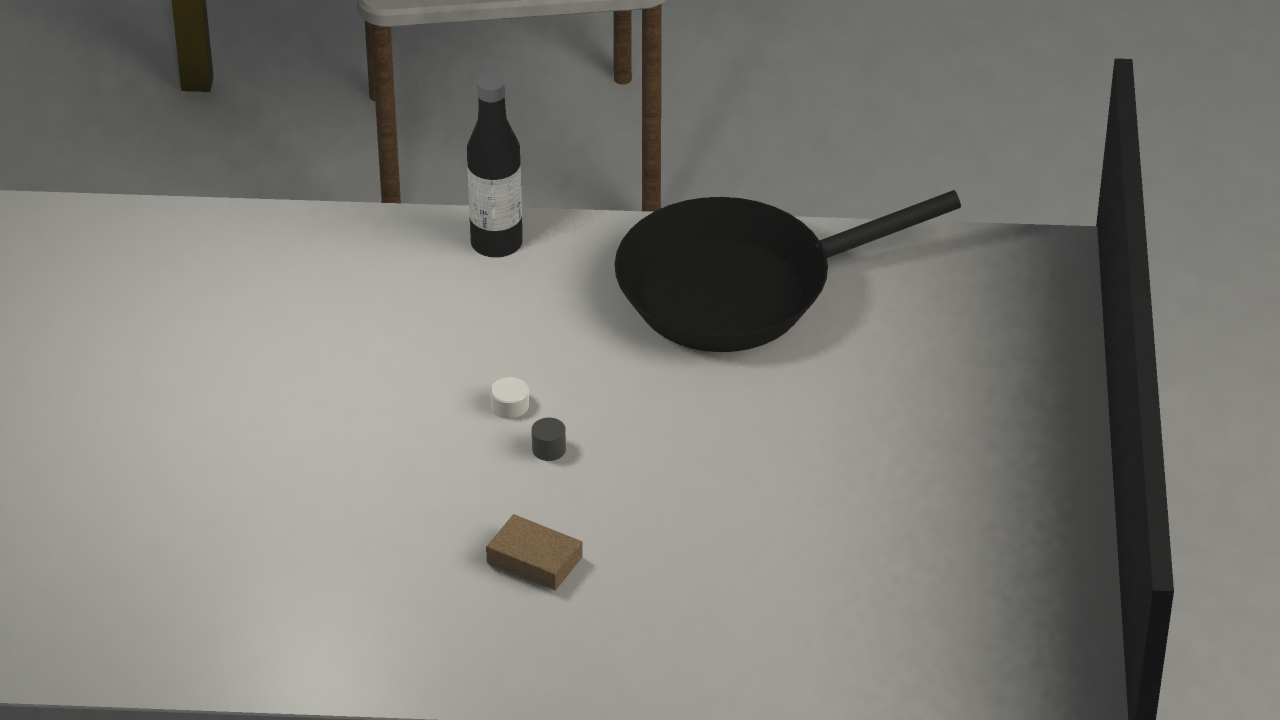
How much is the distance from the bottle at (494, 175) to the cylinder at (509, 397) (metres)? Reply in plain English. -> Estimated: 0.28 m.
How much is the distance from the box at (534, 552) to the pan at (737, 267) (metres)? Reply in plain English. -> Estimated: 0.53 m.
How much is the distance from the spot at (697, 307) to the spot at (757, 229) (metres)? Reply in plain English. -> Estimated: 0.14 m.
How much is the distance from the spot at (688, 225) to the spot at (192, 101) (metres)? Reply in plain English. -> Estimated: 1.65 m.
How much is the distance from the spot at (494, 231) to the spot at (923, 213) (metres)? Reply in plain English. -> Estimated: 0.49 m.
